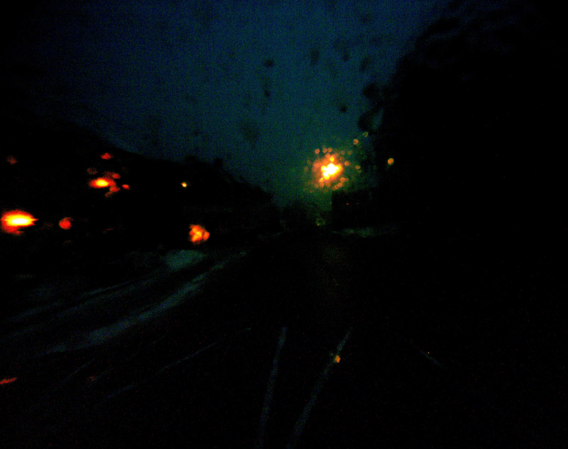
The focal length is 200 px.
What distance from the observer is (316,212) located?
242ft

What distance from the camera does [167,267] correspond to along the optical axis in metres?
8.14

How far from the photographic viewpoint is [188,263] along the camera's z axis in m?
8.71

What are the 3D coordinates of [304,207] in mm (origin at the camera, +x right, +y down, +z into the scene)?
(6696, -6379, 67639)

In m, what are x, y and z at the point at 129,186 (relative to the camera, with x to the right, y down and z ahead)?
(-10.25, -2.63, 13.15)

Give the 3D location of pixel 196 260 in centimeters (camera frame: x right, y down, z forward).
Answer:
(-401, 151, 903)

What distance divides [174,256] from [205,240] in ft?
25.6

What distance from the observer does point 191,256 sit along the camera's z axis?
930cm

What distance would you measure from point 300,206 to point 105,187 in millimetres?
57552

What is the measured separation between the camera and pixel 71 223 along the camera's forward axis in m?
11.1

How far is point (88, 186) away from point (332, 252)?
15056mm

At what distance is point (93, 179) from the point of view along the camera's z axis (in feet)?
42.0

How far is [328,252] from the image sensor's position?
11238 millimetres

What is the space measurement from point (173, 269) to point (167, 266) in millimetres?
1561

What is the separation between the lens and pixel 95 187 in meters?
12.6

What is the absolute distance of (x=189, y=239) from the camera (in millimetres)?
15621
